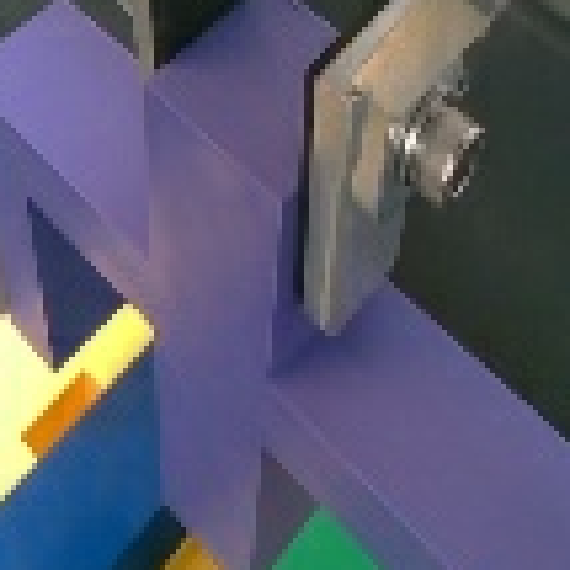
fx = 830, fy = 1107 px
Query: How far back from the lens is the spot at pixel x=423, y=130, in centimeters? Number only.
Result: 11.6
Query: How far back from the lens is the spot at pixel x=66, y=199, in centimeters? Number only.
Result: 17.9
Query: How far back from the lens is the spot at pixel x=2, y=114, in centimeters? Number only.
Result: 18.4
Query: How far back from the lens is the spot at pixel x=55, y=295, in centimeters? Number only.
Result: 21.9
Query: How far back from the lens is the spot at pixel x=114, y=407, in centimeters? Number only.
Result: 27.1
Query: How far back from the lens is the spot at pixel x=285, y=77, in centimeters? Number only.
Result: 14.3
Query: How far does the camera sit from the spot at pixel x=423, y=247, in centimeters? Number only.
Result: 35.5
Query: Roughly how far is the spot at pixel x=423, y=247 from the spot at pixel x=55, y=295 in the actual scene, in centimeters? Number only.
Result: 18.1
